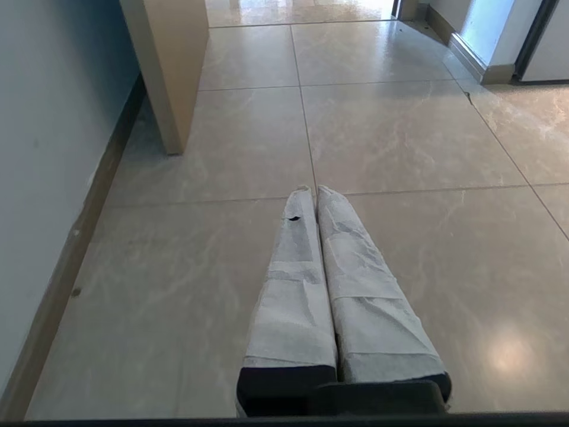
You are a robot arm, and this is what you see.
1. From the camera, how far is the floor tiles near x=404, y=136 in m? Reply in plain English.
The camera is separated from the floor tiles near x=404, y=136 by 1.261 meters.
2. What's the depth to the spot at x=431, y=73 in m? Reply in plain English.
From the look of it, the spot at x=431, y=73 is 1.548 meters from the camera.
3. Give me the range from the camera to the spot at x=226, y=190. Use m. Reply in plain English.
The spot at x=226, y=190 has a depth from the camera of 1.094 meters.
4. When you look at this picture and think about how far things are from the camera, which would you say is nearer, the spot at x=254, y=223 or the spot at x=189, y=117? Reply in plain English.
Between the spot at x=254, y=223 and the spot at x=189, y=117, the one that comes first in depth is the spot at x=254, y=223.
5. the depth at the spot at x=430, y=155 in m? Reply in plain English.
The spot at x=430, y=155 sits 1.190 meters from the camera.
